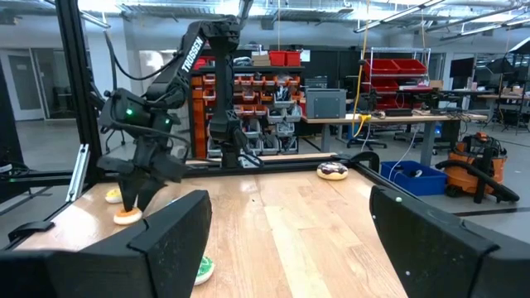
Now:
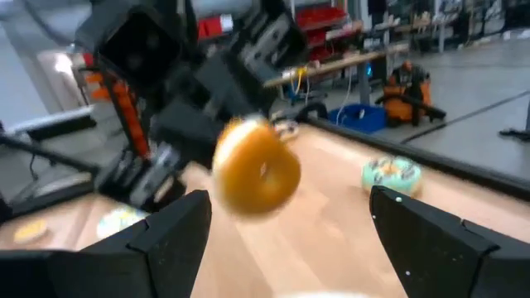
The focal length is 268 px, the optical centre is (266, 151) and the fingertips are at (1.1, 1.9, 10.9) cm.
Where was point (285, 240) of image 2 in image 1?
[312, 262]
